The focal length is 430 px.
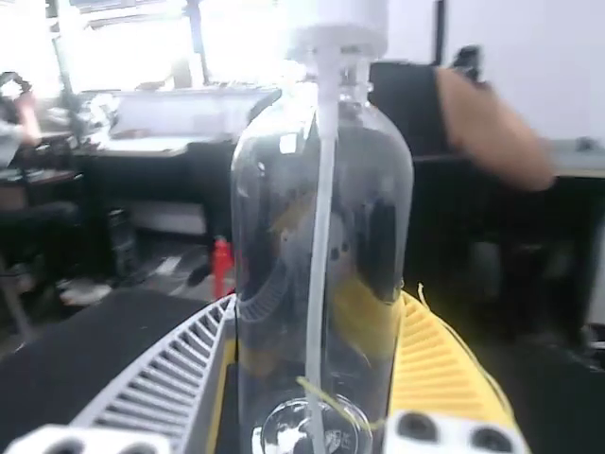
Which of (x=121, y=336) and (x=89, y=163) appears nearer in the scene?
(x=121, y=336)

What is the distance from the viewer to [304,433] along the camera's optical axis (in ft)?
0.356

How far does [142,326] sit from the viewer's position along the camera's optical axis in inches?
19.88

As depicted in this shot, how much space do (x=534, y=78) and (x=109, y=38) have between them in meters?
2.155

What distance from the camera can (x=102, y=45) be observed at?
245.1cm

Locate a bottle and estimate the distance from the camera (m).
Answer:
(321,274), 0.100 m

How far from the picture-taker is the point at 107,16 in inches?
93.66

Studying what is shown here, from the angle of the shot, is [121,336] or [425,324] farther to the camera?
[121,336]

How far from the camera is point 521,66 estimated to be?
1.538 metres

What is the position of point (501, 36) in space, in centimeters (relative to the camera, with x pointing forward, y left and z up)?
(153.9, -74.9, 66.1)

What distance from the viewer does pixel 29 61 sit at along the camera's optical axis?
224.2 cm

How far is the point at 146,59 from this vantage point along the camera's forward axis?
2.387 meters

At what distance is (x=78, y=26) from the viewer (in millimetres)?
2363

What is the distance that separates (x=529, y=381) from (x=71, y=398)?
1.405ft

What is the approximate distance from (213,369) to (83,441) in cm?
3.2

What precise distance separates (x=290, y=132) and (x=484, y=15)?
5.764ft

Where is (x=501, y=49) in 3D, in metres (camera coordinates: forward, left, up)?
(1.552, -0.755, 0.618)
